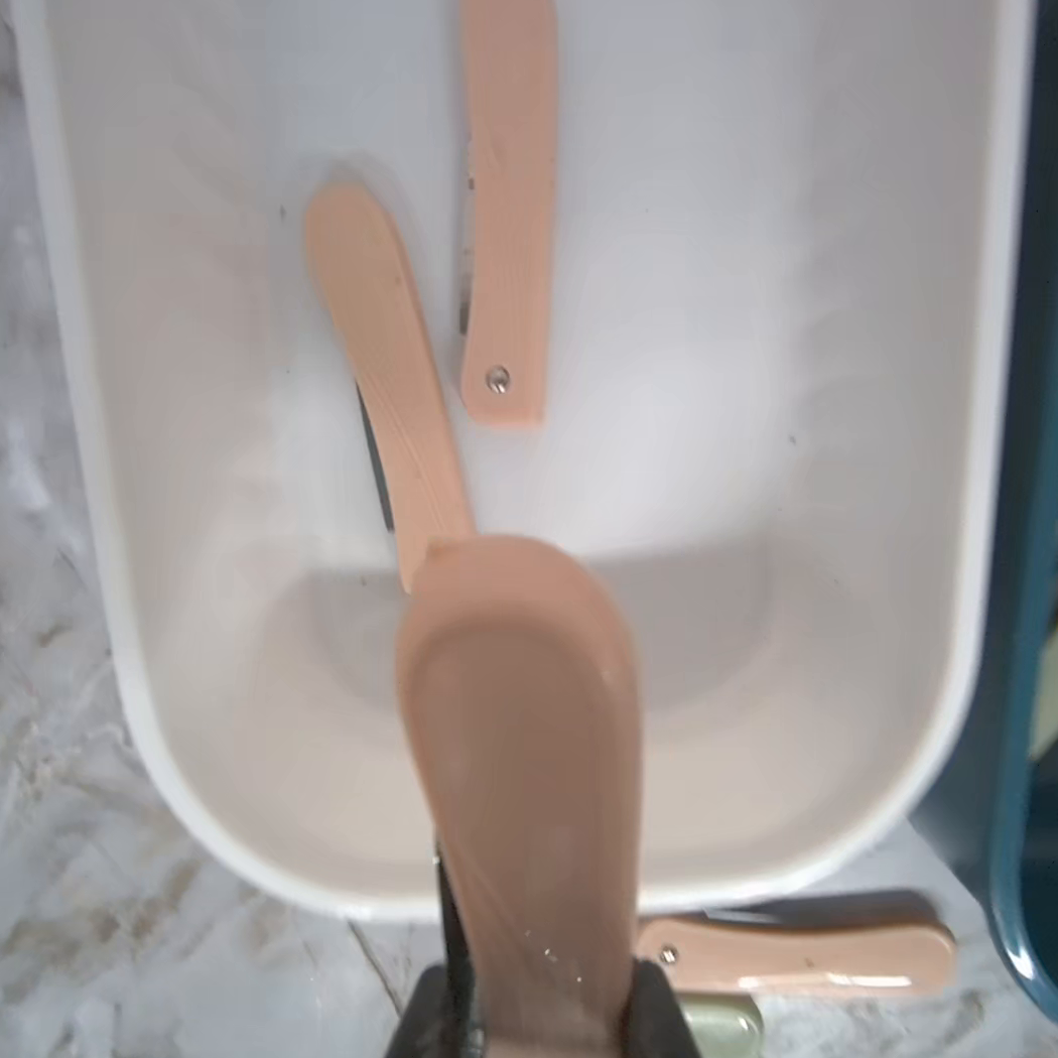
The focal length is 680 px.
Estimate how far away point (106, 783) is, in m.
0.195
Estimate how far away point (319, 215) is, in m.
0.162
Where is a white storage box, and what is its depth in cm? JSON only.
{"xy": [761, 463], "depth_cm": 17.7}
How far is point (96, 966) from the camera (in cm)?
20.6
